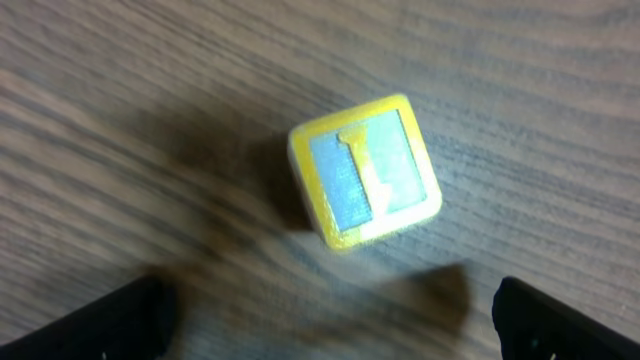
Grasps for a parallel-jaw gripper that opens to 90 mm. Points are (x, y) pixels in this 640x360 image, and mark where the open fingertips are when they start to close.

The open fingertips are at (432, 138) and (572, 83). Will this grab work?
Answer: No

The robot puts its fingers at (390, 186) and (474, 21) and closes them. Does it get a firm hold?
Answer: No

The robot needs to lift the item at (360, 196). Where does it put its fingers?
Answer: [[265, 205], [428, 148]]

